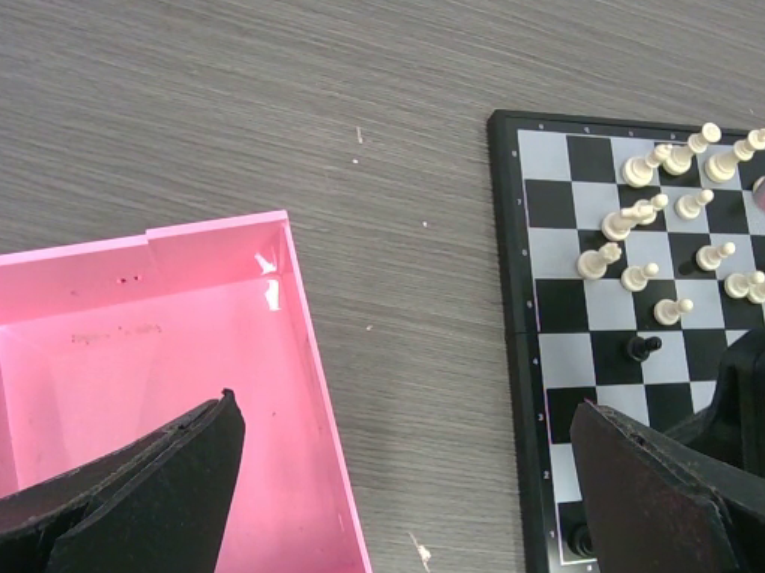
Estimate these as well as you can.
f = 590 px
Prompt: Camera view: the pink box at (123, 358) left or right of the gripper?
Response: Left.

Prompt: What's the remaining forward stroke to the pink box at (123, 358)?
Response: Approx. 10.5 cm.

